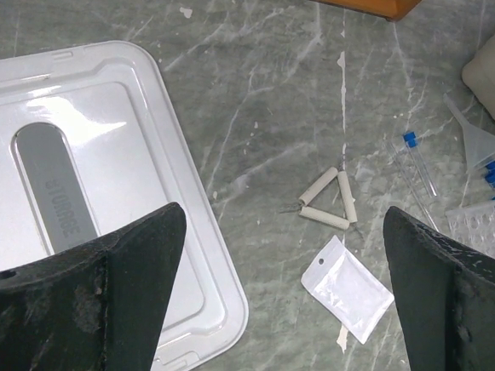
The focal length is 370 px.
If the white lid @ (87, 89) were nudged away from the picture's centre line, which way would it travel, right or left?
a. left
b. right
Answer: a.
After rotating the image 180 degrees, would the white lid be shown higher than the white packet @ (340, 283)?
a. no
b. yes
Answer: a.
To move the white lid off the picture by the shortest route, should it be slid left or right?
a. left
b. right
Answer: a.
